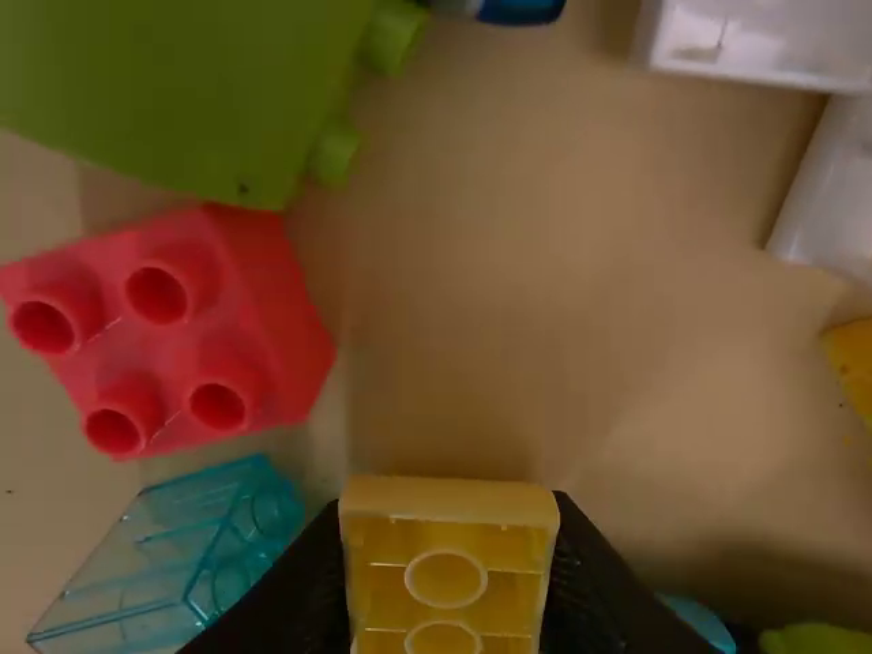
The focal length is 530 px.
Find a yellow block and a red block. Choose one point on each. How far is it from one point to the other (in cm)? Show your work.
Yellow block: pixel (447, 578), depth ≈ 8.5 cm
Red block: pixel (184, 327), depth ≈ 6.9 cm
Offset in the image plane ≈ 5.3 cm
Depth offset = 8.5 - 6.9 = 1.6 cm
Distance = √(offset in the image plane² + depth offset²) = √(5.3² + 1.6²) = 5.5 cm
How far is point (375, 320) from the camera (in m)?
0.090
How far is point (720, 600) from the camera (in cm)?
11.6
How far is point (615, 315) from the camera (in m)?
0.087
